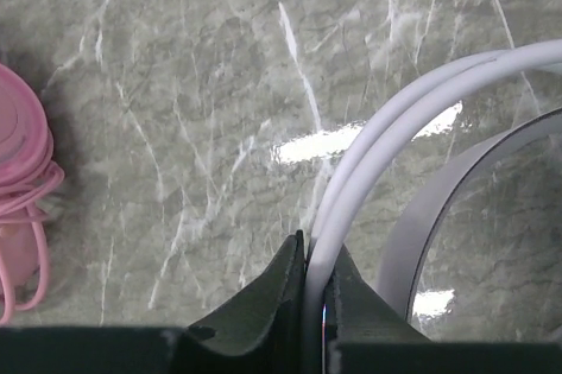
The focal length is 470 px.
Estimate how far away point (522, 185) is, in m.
0.23
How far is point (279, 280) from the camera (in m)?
0.10
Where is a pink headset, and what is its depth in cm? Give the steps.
Location: (10, 171)
Opposite edges: (12, 71), (12, 315)
Span in pixels = 315 - 71 = 244 px
True span ≈ 16.8 cm
Depth = focal length * true span / span in pixels = 470 * 16.8 / 244 = 32.4 cm
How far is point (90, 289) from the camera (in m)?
0.35
